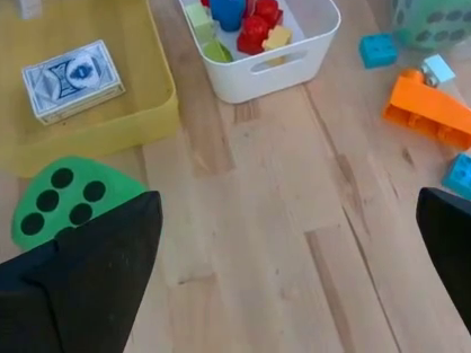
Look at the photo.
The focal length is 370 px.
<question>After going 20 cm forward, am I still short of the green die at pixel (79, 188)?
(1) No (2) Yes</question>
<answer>(1) No</answer>
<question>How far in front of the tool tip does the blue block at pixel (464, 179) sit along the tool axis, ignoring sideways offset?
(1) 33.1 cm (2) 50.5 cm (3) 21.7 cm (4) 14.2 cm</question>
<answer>(3) 21.7 cm</answer>
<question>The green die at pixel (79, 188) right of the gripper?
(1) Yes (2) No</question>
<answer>(2) No</answer>
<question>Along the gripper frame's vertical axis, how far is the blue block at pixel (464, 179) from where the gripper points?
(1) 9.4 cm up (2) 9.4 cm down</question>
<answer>(2) 9.4 cm down</answer>
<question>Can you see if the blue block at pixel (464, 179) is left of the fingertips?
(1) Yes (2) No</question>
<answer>(2) No</answer>
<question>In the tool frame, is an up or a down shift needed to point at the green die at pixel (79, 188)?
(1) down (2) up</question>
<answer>(1) down</answer>
